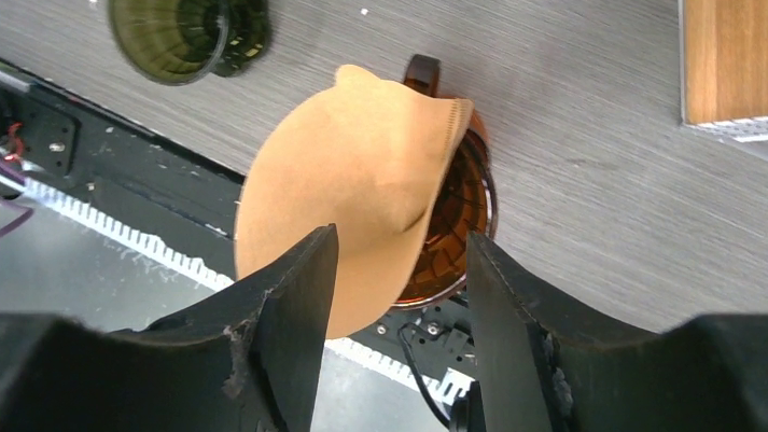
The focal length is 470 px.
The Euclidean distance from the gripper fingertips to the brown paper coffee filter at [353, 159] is 7.8 centimeters.
